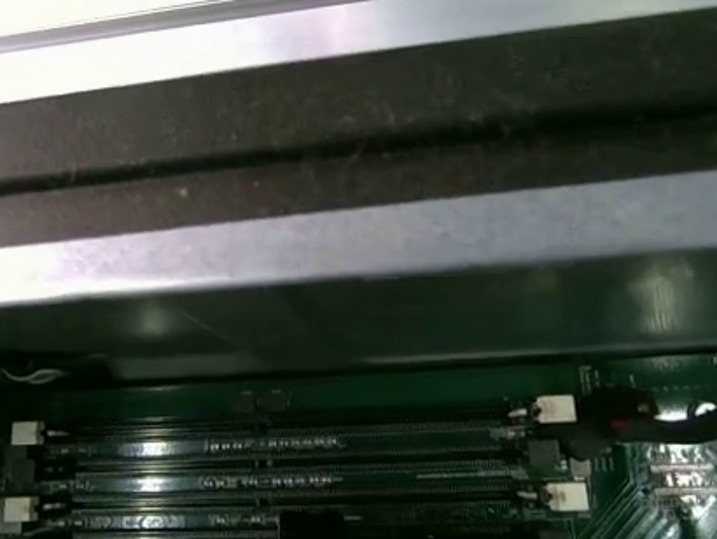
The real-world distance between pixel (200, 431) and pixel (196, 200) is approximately 6.1 inches.
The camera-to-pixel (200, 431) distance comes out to 7.8 inches.
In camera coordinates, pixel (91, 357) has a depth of 7.1 inches.
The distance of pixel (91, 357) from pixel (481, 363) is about 4.2 inches.
